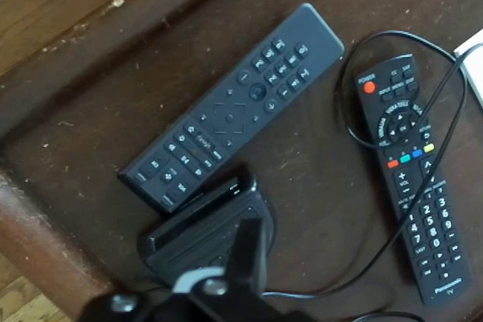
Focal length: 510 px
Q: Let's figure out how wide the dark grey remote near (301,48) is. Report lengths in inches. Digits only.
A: 1.7
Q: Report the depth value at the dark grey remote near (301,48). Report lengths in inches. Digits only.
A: 13.9
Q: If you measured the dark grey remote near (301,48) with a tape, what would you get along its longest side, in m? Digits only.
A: 0.176
